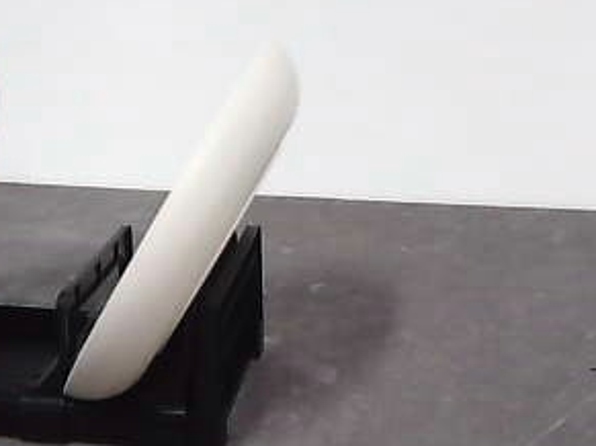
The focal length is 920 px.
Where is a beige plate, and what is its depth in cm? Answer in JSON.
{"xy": [191, 252], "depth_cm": 37.5}
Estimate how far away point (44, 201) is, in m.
0.769
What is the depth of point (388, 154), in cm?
77.6
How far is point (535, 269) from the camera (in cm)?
64.6
